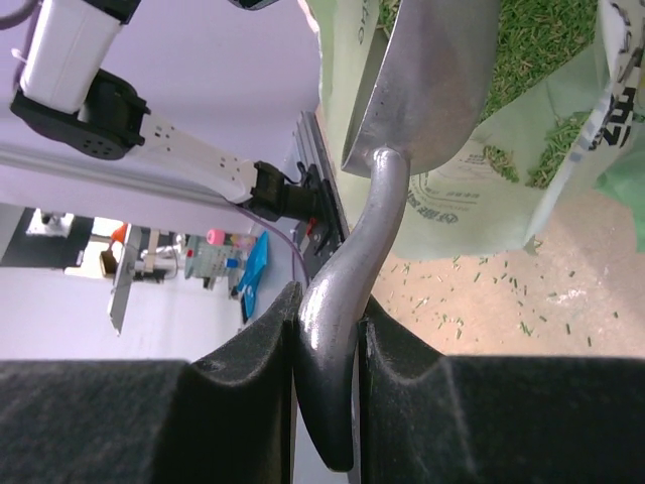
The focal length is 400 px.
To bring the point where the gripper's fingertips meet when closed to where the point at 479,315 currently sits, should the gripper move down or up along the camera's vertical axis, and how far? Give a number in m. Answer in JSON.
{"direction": "down", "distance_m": 0.045}

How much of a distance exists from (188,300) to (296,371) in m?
3.394

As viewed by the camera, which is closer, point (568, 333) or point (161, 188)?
point (568, 333)

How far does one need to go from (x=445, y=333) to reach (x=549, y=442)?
1.249 ft

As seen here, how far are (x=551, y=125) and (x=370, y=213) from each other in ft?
0.557

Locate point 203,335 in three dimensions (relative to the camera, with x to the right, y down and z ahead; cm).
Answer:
(-98.0, 68.4, 307.0)

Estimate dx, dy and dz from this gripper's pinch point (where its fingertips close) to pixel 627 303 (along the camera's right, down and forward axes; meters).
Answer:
(0.190, 0.019, 0.097)

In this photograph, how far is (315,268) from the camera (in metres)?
0.705

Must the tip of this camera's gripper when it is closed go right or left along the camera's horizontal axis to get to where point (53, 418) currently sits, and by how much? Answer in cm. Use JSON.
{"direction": "left", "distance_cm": 2.1}

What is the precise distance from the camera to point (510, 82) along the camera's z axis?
0.287 m

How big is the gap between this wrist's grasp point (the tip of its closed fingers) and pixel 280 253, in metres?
0.767

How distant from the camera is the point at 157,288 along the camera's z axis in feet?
10.682

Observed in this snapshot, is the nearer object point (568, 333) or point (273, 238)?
point (568, 333)

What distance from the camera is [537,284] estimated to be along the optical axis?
0.307 meters

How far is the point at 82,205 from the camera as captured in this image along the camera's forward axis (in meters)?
1.044

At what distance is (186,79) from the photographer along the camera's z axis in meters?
0.825

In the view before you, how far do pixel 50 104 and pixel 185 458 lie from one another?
521 mm

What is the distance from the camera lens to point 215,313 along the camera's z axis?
326.5 centimetres

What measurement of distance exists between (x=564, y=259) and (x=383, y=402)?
0.275 metres

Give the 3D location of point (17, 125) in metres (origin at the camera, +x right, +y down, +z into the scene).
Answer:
(-0.656, -0.256, 0.823)

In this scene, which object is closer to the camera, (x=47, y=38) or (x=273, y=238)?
(x=47, y=38)

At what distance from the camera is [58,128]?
454 millimetres

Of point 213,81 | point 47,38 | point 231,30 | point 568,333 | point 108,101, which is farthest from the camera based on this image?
point 213,81

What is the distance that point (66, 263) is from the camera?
1.224 meters

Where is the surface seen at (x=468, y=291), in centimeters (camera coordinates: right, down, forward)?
(13.2, 4.2, 37.4)

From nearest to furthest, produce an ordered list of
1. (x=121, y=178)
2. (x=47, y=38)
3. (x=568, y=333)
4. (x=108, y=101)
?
(x=568, y=333)
(x=47, y=38)
(x=108, y=101)
(x=121, y=178)

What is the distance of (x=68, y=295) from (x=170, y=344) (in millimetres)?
848
